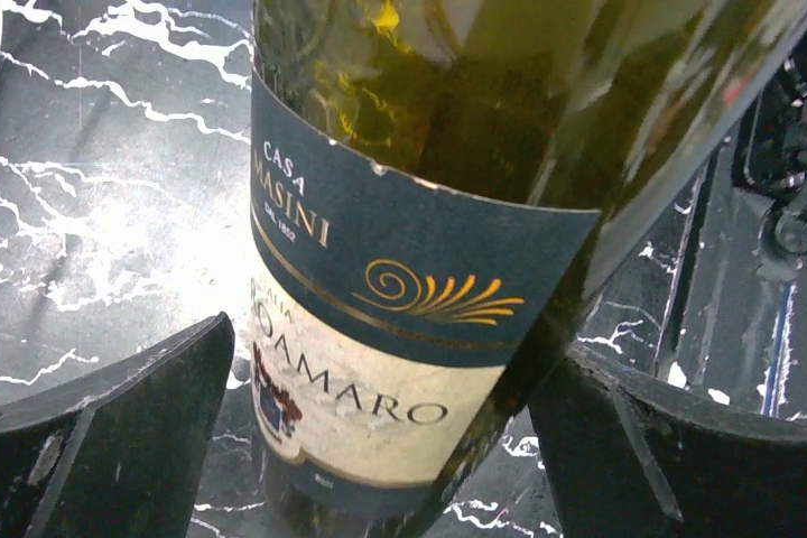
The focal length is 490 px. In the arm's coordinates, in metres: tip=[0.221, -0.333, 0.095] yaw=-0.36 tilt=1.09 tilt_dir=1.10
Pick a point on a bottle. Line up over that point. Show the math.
Bottle: at (485, 133)
Where the gripper would land: (372, 331)
Offset right in the picture ≈ -0.007 m (as if seen from straight overhead; perspective puts the point's pixel right of the landing spot)
Offset up in the picture ≈ 0.015 m
Picture right, in the arm's axes = (cos(yaw), sin(yaw)) = (cos(-0.36), sin(-0.36)) = (0.936, -0.352)
Picture up, in the arm's axes = (-sin(yaw), cos(yaw)) = (0.352, 0.936)
Move = offset right × picture right + offset up × picture up = -0.007 × (0.936, -0.352) + 0.015 × (0.352, 0.936) = (-0.001, 0.017) m
New position = tip + move = (0.221, -0.333) + (-0.001, 0.017) = (0.220, -0.316) m
Distance to move = √((-0.001)² + 0.017²) = 0.017 m
Already lined up (within 0.02 m)? 0.017 < 0.02, so yes
